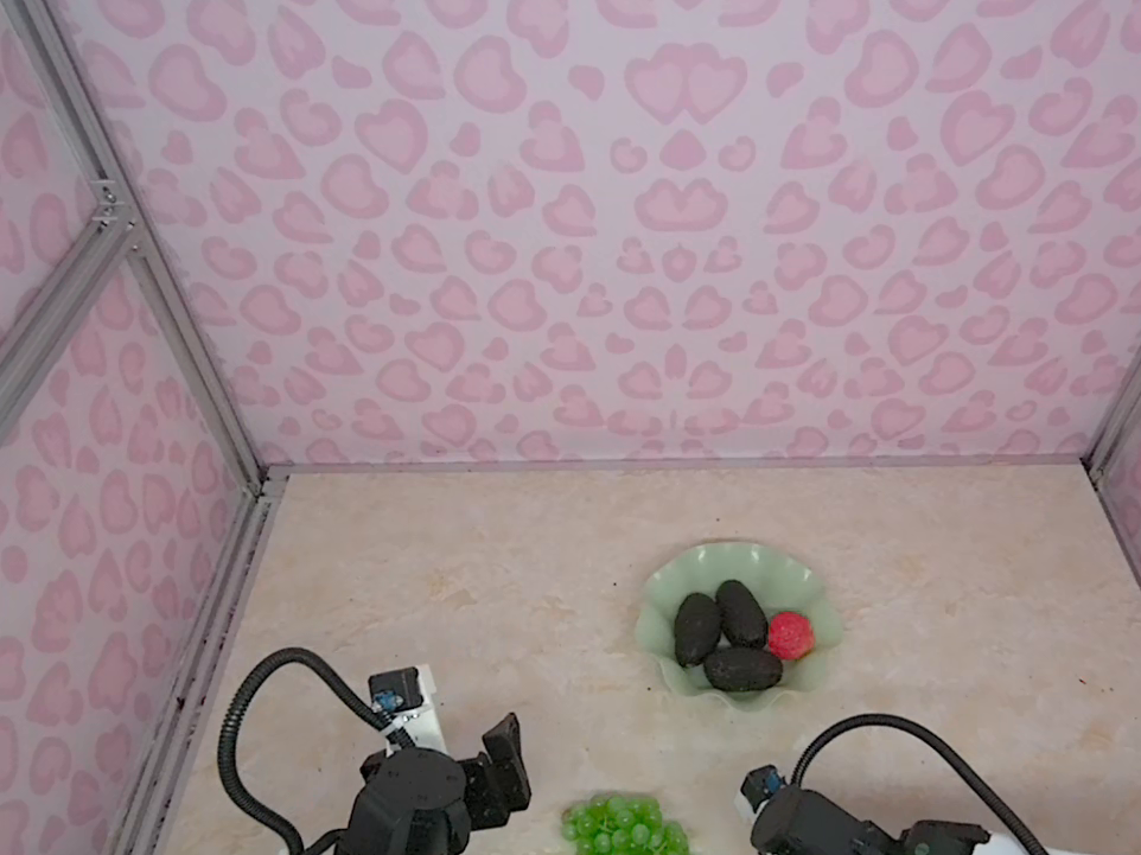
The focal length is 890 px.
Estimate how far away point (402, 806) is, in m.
0.556
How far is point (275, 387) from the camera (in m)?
1.164
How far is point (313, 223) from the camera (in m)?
0.992
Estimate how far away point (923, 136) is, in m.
0.931
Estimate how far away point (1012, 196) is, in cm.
97.5
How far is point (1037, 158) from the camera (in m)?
0.945
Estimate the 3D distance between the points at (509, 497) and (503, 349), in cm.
20.4
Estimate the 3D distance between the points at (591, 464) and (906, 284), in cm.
47.3
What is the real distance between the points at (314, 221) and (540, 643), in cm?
54.0
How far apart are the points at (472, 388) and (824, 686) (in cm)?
58.5
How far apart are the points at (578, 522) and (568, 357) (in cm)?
21.5
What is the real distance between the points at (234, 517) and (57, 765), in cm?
44.8
